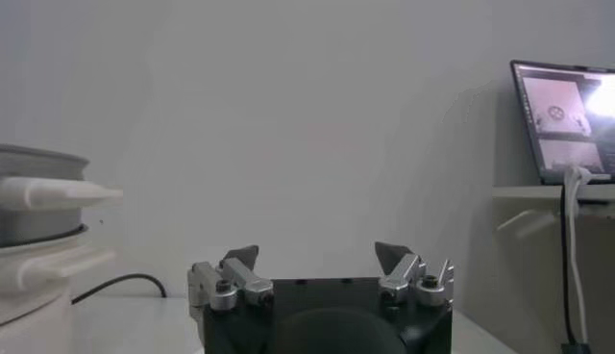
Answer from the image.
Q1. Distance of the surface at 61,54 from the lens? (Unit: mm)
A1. Roughly 553 mm from the viewpoint.

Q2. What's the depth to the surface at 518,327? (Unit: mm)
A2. Around 637 mm.

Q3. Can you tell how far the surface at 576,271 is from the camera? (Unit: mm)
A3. I'd say 387 mm.

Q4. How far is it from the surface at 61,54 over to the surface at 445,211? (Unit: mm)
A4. About 766 mm, straight-line.

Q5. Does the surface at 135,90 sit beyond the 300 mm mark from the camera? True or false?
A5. True

